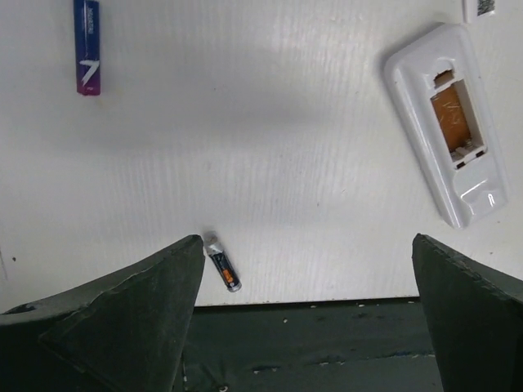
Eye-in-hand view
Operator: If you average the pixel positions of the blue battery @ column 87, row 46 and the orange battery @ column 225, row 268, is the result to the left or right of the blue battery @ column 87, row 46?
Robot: right
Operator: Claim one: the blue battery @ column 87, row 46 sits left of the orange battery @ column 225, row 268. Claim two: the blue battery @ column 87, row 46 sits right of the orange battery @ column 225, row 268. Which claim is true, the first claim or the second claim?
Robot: the first claim
